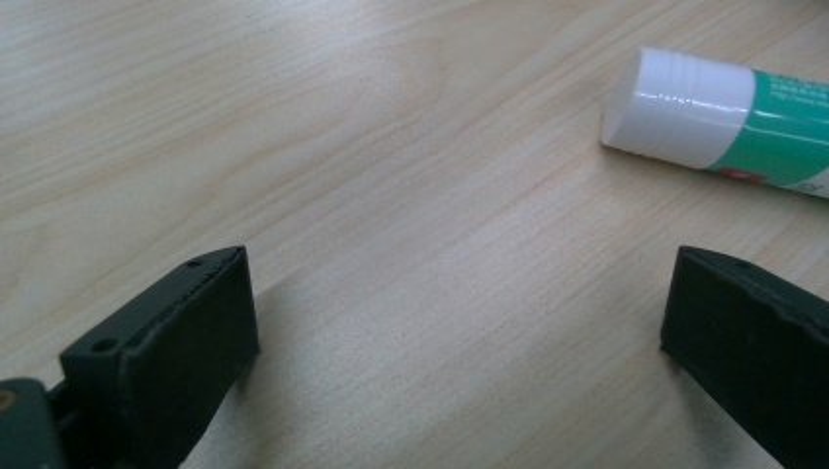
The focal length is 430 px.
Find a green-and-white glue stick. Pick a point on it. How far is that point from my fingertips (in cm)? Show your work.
Where the fingertips would meet: pixel (450, 262), depth ≈ 11.4 cm
Green-and-white glue stick: pixel (730, 120), depth ≈ 10.0 cm
Ahead = object depth − fingertip depth = 10.0 − 11.4 = -1.4 cm
Right of the fingertips ≈ 6.6 cm
Down from the fingertips ≈ -3.5 cm
Total distance = √(ahead² + right² + down²) = √((-1.4)² + 6.6² + (-3.5)²) = 7.6 cm
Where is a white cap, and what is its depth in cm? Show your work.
Pixel: (683, 94)
Edge pixels: (666, 158), (691, 56)
Apparent size = √((691 − 666)² + (158 − 56)²) = 105 px
Actual size ≈ 2.5 cm
Depth = focal length × actual size / apparent size = 430 × 2.5 / 105 = 10.2 cm
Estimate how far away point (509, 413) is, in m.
0.092
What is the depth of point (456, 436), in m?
0.090
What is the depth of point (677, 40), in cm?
14.3
